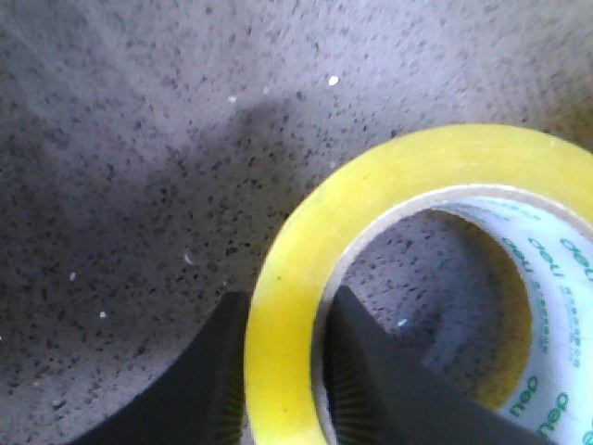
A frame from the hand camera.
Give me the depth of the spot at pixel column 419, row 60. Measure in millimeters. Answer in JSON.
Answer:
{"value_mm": 174}
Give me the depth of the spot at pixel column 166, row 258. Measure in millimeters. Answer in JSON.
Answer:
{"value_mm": 162}
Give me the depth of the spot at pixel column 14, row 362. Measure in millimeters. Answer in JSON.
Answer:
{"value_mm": 154}
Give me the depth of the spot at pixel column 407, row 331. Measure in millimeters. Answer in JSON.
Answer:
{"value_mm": 162}
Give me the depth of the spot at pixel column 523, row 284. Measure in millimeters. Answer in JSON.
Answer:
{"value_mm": 148}
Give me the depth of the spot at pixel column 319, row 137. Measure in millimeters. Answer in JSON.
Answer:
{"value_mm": 168}
